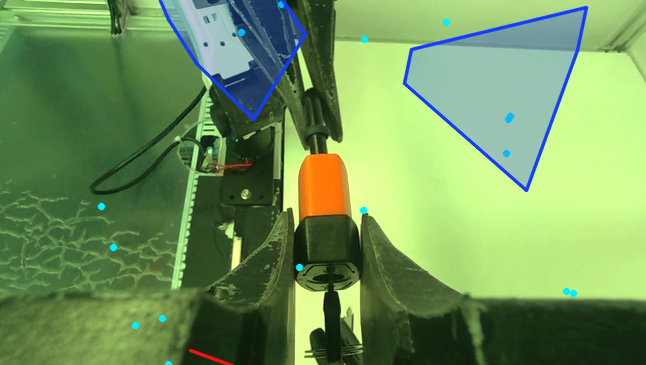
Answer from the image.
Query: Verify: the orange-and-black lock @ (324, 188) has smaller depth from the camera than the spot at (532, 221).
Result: Yes.
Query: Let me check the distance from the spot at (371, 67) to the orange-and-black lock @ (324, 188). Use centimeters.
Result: The distance from the spot at (371, 67) to the orange-and-black lock @ (324, 188) is 57.6 centimetres.
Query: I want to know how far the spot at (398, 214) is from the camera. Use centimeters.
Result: The spot at (398, 214) is at a depth of 51.4 centimetres.
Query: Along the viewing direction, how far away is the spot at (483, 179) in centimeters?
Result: The spot at (483, 179) has a depth from the camera of 55.0 centimetres.
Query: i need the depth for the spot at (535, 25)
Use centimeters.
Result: The spot at (535, 25) sits 72.8 centimetres from the camera.
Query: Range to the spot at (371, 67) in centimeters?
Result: The spot at (371, 67) appears at a camera distance of 65.3 centimetres.
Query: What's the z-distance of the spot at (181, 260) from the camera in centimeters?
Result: Looking through the camera, the spot at (181, 260) is about 46.2 centimetres away.
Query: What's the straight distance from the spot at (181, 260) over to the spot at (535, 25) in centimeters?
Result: The distance of the spot at (181, 260) from the spot at (535, 25) is about 79.7 centimetres.
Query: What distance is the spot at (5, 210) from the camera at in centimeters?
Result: The depth at the spot at (5, 210) is 48.1 centimetres.
